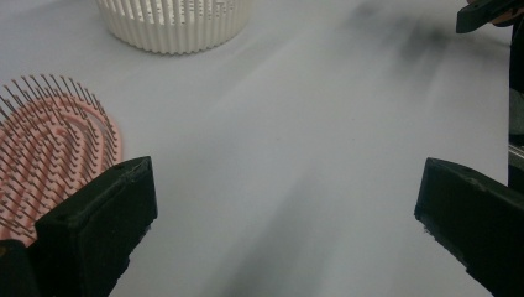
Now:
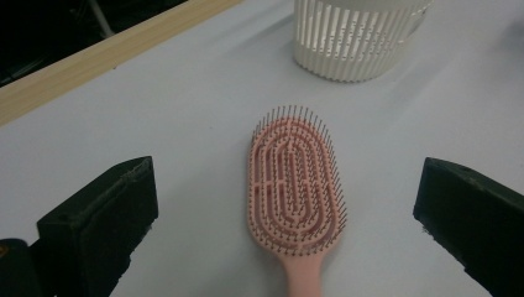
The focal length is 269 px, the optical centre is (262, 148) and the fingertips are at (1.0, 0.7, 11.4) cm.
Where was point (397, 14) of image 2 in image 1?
out of view
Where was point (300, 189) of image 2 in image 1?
[50, 194]
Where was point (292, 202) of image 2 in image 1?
[29, 213]
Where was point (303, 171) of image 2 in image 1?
[64, 166]
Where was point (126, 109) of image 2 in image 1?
out of view
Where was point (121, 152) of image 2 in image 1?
out of view
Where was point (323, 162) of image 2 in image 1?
[102, 151]
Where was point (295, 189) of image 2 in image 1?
[43, 194]
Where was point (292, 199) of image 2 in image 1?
[31, 210]
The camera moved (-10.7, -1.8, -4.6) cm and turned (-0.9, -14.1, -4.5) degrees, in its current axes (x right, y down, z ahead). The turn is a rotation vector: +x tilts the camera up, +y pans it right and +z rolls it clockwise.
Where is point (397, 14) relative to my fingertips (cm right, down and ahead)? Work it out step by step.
Match in image 1: out of view, so can't triangulate
Depth ≈ 22.6 cm
Right of the camera ≈ 11.5 cm
Down from the camera ≈ -11.4 cm
Offset = (right, down, depth) − fingertips = (11.5, -11.4, 22.6) − (1.0, 0.7, 11.4) = (10.5, -12.1, 11.2) cm
Between the fingers? no
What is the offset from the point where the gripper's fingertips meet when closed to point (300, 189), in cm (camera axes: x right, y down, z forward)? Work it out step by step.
Match in image 1: (50, 194)
Lens distortion: small
Without the rotation = (50, 194) rotated by (0.9, 14.1, 4.5) degrees = (139, 172)
Disparity in x = 139 − 300 = -161 px
Pixels from centre = 139 − 262 = -123 px
Depth = (focal length × move right − pixels from centre × move ahead) / disparity = (269 × (-10.7) − (-123) × (-4.6)) / (-161) = (-2878.3 − 565.8) / (-161) = -3444.1 / (-161) = 21.4 cm
Right of the camera = (x − centre x) × depth / focal length = (300 − 262) × 21.4 / 269 = 3.0 cm
Down from the camera = (y − centre y) × depth / focal length = (189 − 148) × 21.4 / 269 = 3.3 cm
Offset = (right, down, depth) − fingertips = (3.0, 3.3, 21.4) − (1.0, 0.7, 11.4) = (2.0, 2.6, 10.0) cm
Between the fingers? no
